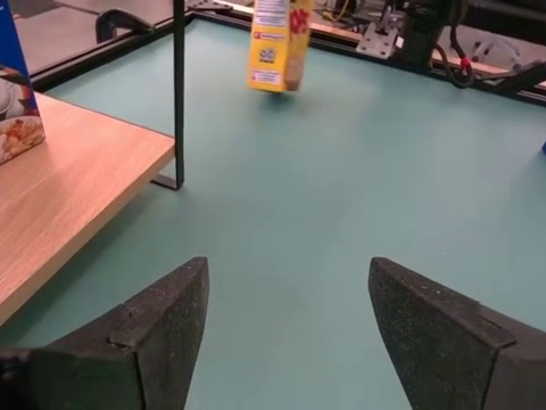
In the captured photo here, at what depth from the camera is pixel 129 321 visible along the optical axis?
66 millimetres

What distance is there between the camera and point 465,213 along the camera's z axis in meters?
0.333

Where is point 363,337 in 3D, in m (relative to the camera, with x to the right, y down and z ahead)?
(0.054, 0.080, 0.224)

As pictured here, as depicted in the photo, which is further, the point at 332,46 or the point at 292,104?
the point at 332,46

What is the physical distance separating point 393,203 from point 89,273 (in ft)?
0.813

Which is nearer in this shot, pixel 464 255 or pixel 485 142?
pixel 464 255

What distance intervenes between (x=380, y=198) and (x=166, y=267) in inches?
7.61

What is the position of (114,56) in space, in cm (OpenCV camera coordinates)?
(-20.3, -19.0, 46.2)

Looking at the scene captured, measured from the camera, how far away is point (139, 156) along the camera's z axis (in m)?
0.251

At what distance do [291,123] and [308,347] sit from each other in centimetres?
25.9

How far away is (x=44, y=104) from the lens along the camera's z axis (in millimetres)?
282

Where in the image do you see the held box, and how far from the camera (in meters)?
(279, 47), 0.379 meters

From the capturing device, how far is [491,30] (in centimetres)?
85.8

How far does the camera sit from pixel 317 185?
0.331m

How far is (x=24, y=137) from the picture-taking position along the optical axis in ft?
0.759

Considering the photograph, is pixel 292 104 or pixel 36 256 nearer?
pixel 36 256

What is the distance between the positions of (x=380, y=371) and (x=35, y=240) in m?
0.201

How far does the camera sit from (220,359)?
20.0cm
